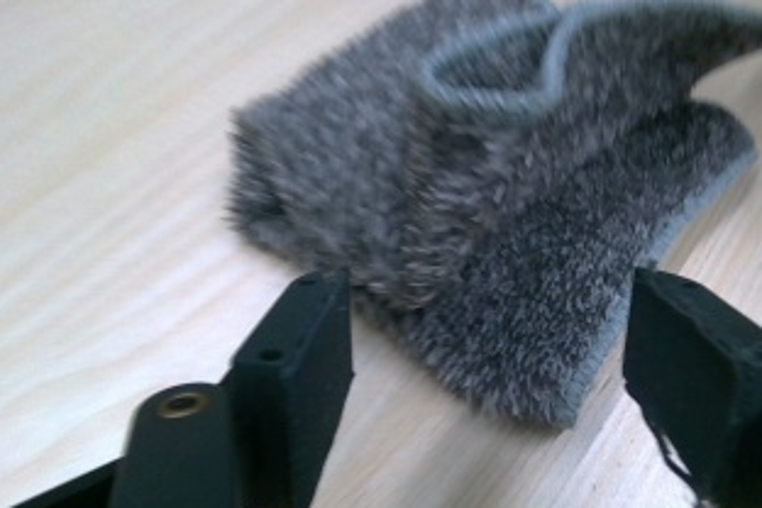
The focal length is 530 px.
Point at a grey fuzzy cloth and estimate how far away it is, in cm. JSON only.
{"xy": [484, 162], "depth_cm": 12.6}
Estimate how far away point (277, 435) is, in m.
0.070
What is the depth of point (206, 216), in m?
0.175
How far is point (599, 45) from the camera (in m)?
0.141
